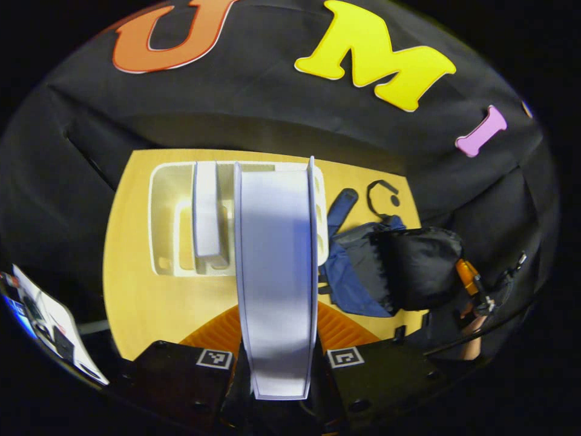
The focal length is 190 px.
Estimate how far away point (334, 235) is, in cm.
53.6
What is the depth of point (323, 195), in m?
0.41
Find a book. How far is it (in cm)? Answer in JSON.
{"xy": [275, 273], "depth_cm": 9.7}
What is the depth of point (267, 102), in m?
0.39
